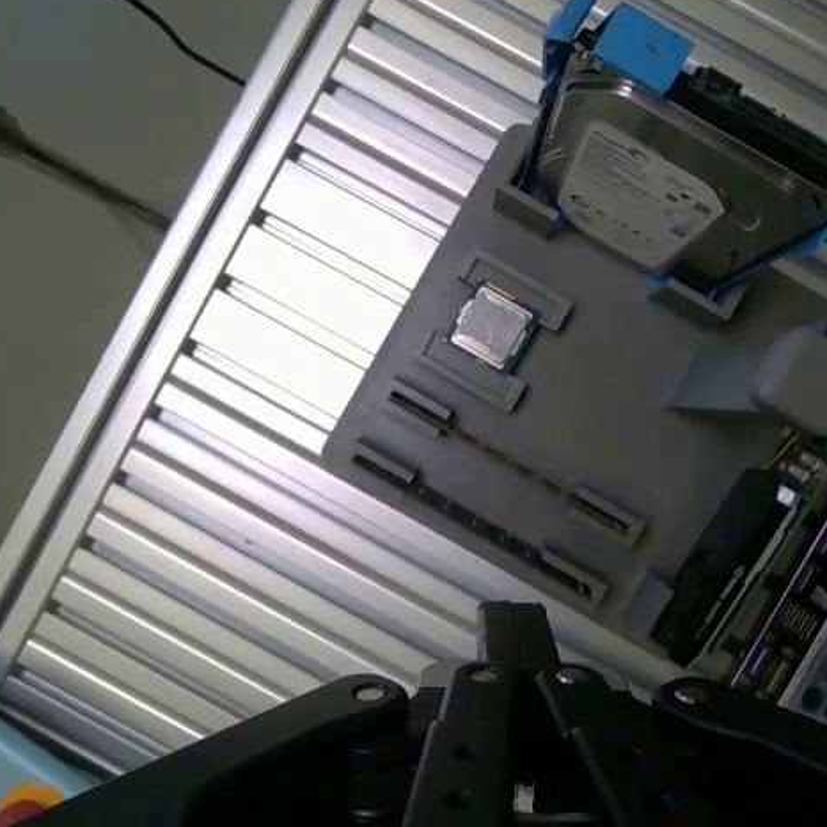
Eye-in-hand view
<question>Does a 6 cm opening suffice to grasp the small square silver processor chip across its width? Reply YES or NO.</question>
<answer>YES</answer>
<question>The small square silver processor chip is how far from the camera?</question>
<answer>Close to 35.2 cm.</answer>
